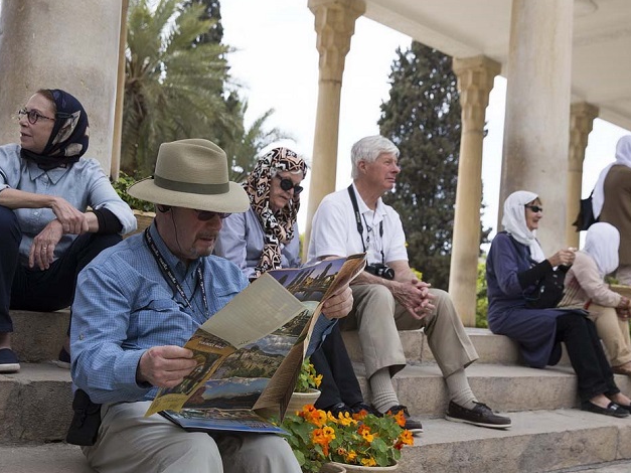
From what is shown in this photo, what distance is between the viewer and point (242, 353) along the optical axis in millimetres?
2511

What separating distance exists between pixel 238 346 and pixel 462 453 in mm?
2912

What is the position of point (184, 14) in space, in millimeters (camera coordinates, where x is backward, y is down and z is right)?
(-21319, -5568, -3283)

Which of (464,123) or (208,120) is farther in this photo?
(208,120)

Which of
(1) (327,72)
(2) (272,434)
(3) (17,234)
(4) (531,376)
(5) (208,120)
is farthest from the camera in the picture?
(5) (208,120)

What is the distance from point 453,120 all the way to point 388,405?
78.5 feet

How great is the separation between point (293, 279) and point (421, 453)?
89.6 inches

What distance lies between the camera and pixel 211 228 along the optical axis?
9.65 ft

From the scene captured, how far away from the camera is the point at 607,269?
8.13m

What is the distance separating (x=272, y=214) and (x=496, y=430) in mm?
1957

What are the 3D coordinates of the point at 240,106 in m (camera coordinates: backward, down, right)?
(-27.23, -4.18, -2.42)

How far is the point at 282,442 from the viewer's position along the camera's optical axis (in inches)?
108

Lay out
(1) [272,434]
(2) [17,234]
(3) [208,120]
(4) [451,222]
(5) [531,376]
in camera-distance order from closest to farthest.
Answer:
(1) [272,434] < (2) [17,234] < (5) [531,376] < (3) [208,120] < (4) [451,222]

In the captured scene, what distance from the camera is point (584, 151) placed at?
19.2 metres

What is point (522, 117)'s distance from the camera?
880 cm

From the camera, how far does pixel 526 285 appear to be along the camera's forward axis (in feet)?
22.6

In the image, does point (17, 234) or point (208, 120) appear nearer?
point (17, 234)

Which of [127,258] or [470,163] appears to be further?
[470,163]

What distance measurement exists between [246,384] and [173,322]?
17.2 inches

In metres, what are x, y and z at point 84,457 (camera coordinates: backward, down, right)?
(-3.38, 0.88, -0.92)

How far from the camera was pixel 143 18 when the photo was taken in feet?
69.1

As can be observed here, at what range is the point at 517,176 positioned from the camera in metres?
8.79

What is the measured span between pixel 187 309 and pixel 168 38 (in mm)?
19359
